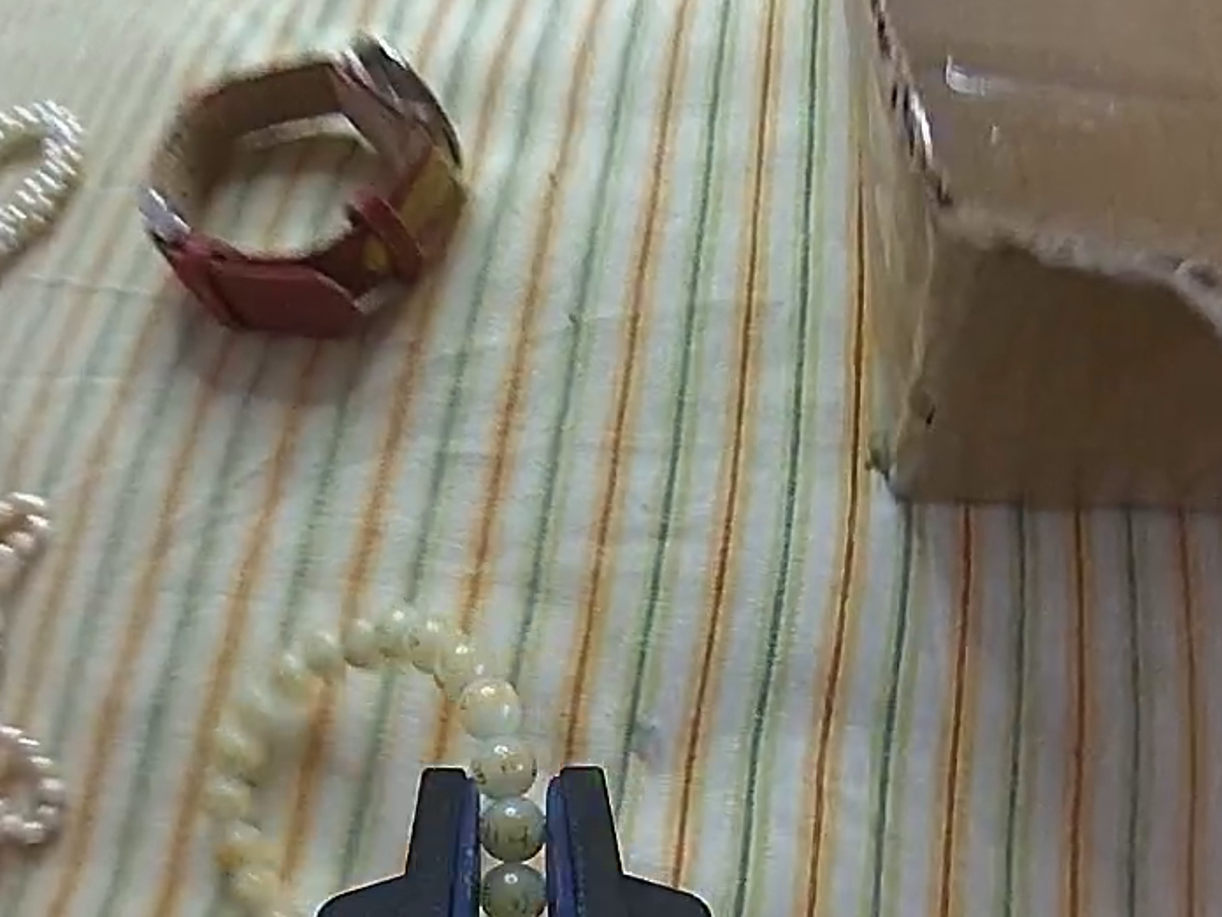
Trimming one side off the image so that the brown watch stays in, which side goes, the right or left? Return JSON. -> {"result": "right"}
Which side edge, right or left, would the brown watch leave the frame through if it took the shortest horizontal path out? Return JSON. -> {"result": "left"}
